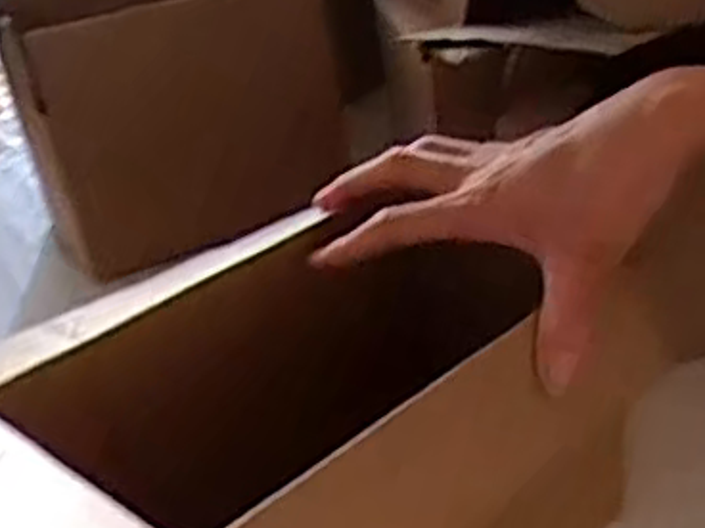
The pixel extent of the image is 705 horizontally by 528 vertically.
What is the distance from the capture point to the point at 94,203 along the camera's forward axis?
0.774m

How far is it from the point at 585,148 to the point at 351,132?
0.394 meters

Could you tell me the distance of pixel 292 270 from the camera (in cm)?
51.8

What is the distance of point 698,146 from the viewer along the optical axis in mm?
440

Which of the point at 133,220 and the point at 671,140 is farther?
the point at 133,220

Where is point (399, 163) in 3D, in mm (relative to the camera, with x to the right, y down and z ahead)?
(23, -48, 517)

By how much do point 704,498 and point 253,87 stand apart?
0.395 meters

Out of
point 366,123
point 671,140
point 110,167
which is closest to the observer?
point 671,140

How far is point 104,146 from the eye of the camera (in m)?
0.752

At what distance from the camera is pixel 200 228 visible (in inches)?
31.61

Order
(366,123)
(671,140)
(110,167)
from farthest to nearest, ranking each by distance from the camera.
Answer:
1. (366,123)
2. (110,167)
3. (671,140)

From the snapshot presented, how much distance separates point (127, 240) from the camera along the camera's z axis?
79.2 cm

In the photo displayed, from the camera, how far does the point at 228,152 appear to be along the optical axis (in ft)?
2.541

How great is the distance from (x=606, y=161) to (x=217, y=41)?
36.0 cm

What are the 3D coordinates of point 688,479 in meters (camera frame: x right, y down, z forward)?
(0.187, 0.119, 0.602)

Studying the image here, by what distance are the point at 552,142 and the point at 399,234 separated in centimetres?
8.2

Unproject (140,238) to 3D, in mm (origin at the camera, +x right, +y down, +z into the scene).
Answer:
(-148, -20, 794)

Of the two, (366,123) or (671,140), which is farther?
(366,123)

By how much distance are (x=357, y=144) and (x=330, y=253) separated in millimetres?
327

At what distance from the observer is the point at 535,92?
62.6 cm

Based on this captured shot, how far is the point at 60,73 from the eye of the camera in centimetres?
71.5

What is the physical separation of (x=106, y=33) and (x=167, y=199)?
0.438 ft
